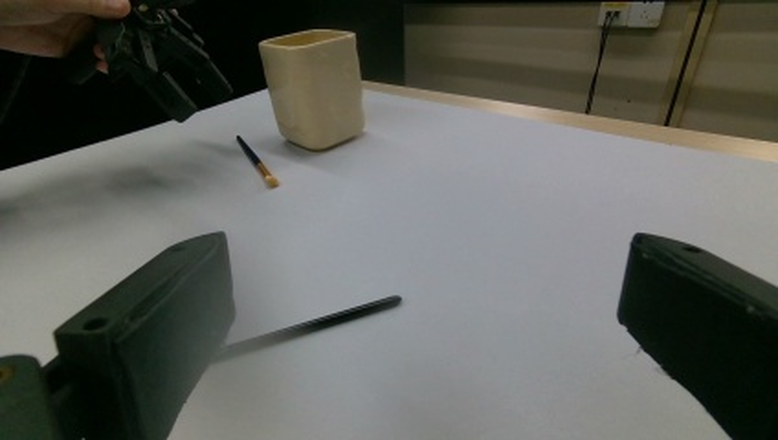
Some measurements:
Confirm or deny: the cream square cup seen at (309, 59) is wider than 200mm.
nope
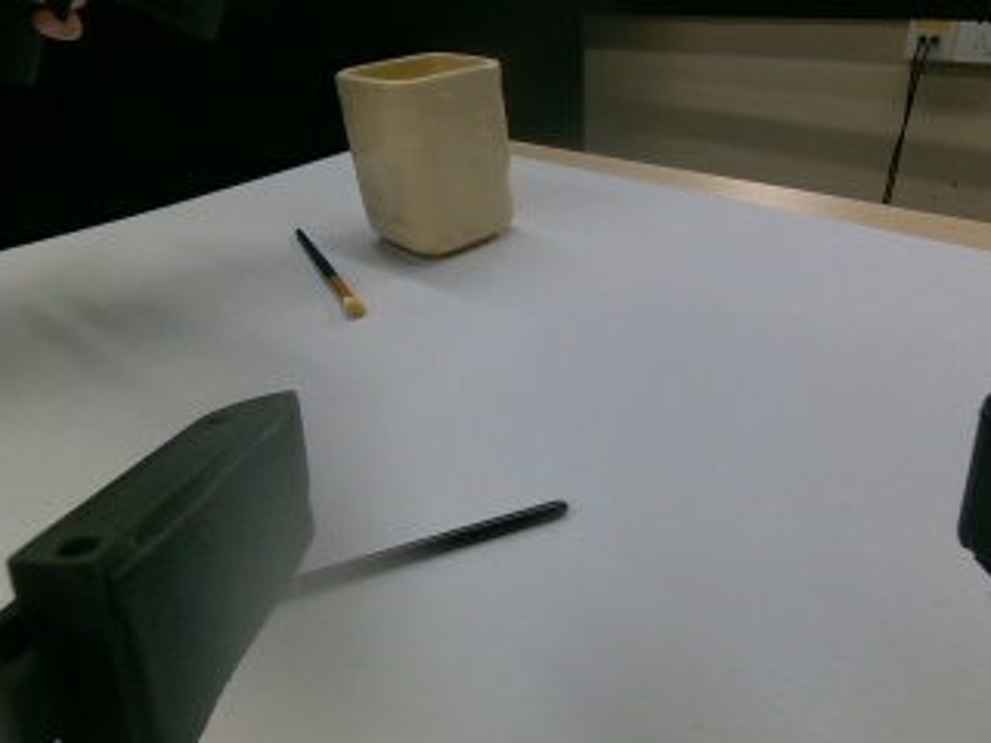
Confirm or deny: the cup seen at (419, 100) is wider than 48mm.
yep
